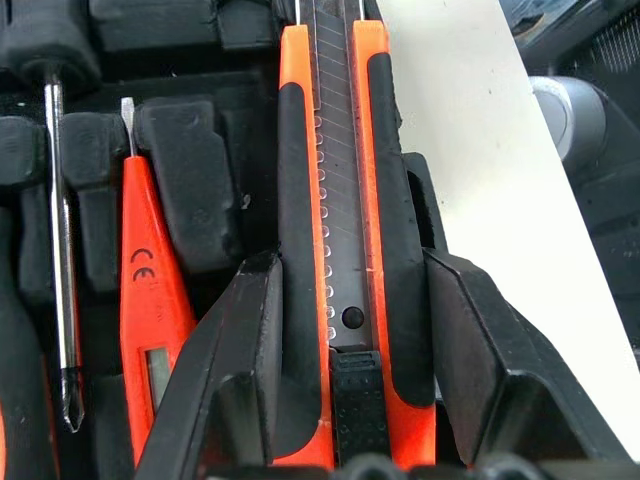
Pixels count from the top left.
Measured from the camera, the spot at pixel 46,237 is 100 mm away.
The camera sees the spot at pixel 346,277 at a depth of 92 mm.
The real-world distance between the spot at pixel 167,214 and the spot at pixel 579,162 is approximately 302 mm.
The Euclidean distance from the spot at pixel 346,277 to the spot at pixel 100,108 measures 92 mm.
